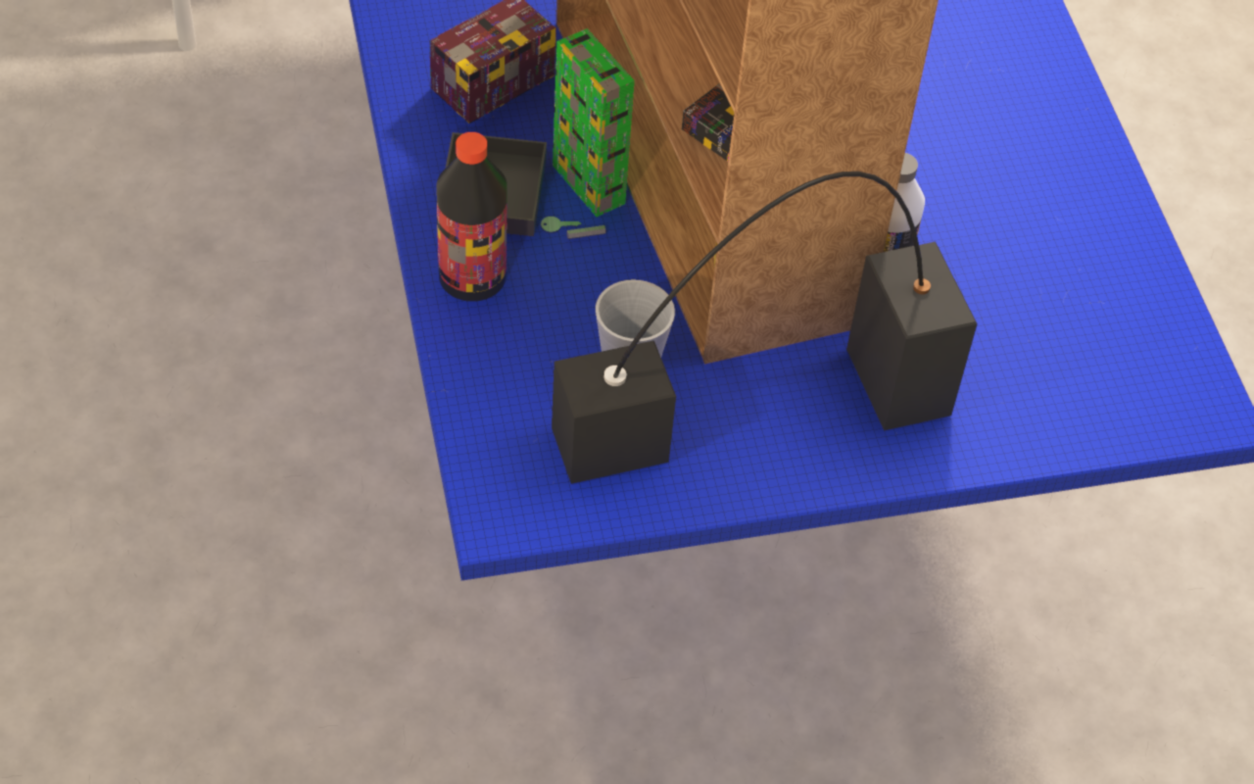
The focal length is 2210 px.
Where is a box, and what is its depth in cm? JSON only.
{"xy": [492, 58], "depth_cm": 238.2}
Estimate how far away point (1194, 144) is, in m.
3.574
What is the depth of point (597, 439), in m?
2.093
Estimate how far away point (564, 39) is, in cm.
224.6
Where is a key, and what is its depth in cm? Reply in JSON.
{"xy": [555, 224], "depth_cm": 233.8}
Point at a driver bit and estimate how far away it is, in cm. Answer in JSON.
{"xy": [586, 232], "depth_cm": 232.8}
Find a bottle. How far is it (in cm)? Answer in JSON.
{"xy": [471, 222], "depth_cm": 217.6}
